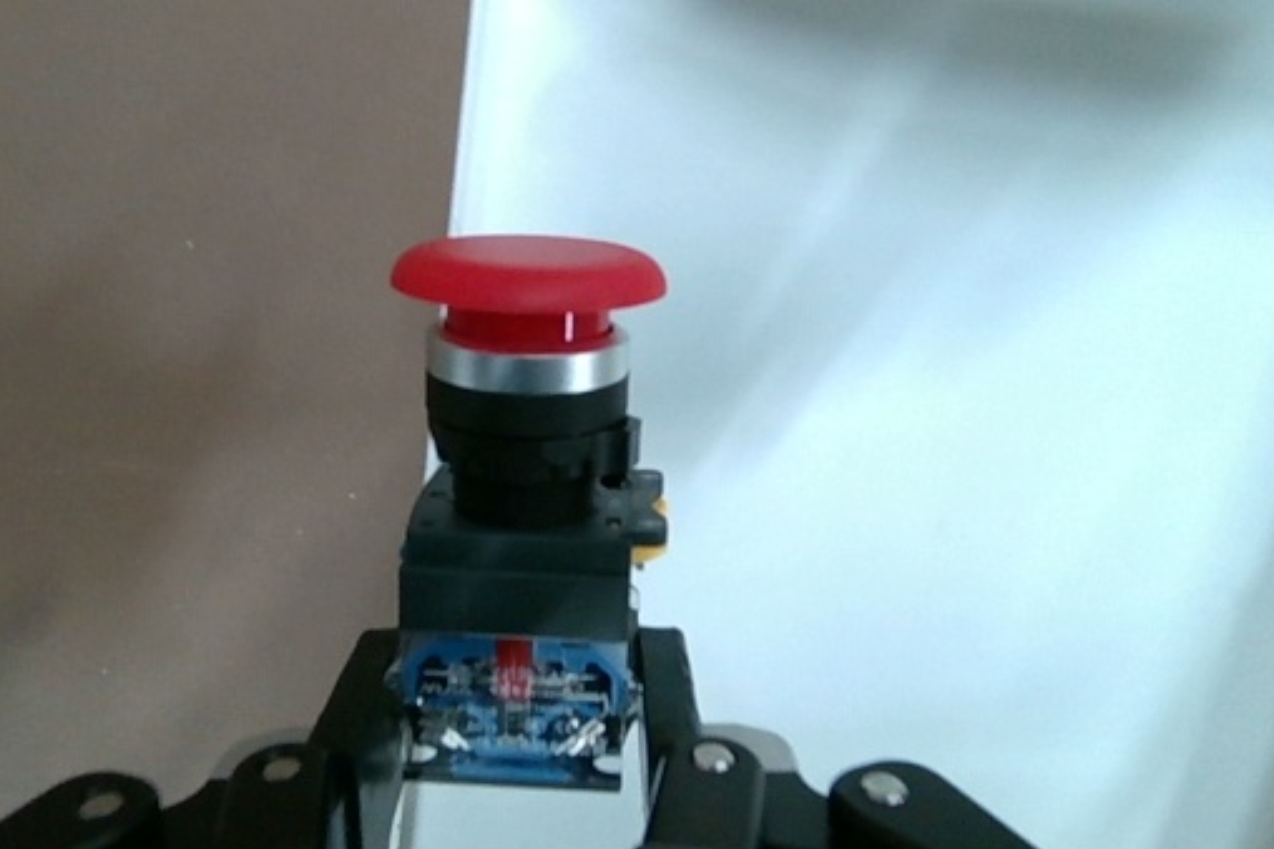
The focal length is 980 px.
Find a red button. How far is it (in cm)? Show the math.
Location: (518, 295)
Edges: (408, 295), (662, 295)
Size in the image = 662 - 408 = 254 px
Real size: about 3.7 cm
Distance = focal length * real size / size in the image = 980 * 3.7 / 254 = 14.3 cm
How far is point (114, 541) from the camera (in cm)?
36.1
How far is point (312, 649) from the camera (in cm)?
38.0
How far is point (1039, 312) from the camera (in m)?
0.31
